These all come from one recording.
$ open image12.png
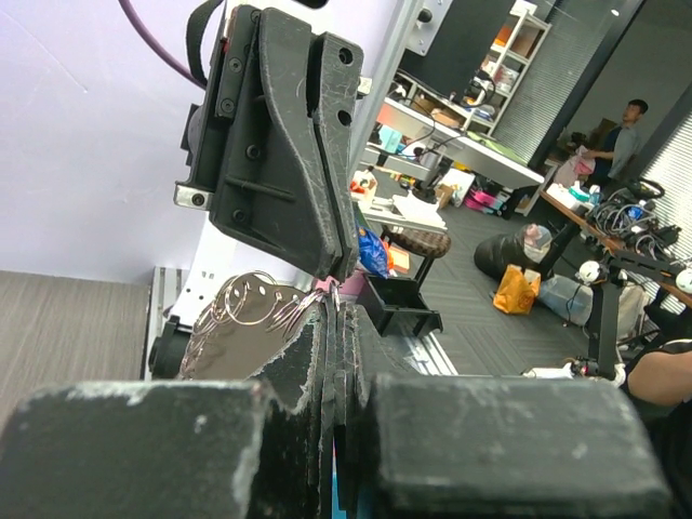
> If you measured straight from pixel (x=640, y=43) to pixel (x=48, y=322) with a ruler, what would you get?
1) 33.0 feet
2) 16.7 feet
2
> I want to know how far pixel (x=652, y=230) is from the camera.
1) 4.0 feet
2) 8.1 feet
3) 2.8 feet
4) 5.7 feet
2
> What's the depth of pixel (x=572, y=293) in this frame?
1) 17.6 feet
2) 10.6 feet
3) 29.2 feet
2
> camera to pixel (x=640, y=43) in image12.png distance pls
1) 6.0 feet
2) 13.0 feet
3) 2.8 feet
2
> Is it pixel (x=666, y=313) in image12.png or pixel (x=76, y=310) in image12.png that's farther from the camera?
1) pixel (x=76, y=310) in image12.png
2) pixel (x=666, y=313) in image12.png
2
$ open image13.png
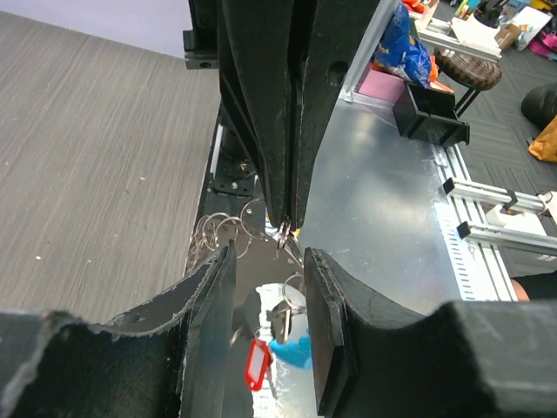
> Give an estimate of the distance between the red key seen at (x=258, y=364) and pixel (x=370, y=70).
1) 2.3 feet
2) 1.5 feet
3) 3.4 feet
1
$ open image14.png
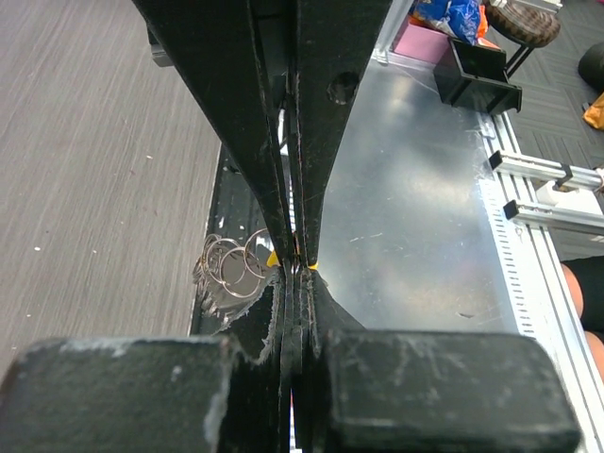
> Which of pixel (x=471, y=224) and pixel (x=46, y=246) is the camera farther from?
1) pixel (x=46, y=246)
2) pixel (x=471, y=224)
2
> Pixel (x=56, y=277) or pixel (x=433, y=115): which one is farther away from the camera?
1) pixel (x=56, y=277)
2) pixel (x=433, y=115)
2
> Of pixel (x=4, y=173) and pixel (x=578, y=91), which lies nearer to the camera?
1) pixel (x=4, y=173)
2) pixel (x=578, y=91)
1
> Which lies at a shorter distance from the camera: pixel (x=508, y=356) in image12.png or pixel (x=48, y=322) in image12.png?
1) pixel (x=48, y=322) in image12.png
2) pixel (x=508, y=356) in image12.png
1
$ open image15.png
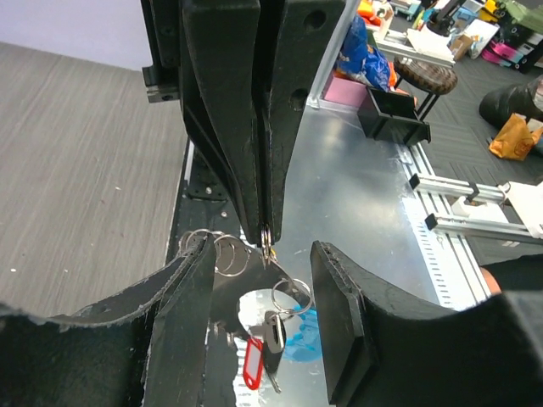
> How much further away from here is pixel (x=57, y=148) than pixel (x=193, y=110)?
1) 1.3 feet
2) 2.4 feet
1
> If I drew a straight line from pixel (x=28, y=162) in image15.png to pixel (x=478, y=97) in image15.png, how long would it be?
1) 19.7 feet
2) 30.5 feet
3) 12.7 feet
3
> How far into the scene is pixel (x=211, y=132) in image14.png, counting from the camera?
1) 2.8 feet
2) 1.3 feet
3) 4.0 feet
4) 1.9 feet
4
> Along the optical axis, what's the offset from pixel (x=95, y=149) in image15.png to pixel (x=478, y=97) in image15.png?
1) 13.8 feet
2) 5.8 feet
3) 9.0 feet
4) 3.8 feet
3
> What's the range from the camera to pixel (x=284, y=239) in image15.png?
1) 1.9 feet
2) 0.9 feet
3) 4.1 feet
1
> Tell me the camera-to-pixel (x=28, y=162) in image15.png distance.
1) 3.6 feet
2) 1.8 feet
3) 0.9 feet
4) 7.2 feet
2
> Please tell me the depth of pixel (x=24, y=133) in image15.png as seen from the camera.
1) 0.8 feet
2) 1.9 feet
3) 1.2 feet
2
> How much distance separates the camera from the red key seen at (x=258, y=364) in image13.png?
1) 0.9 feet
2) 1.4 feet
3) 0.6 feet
2
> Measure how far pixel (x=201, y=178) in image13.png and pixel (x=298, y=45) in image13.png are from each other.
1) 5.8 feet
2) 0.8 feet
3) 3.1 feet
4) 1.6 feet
4
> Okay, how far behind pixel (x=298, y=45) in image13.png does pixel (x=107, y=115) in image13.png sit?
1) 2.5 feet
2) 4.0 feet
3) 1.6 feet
3
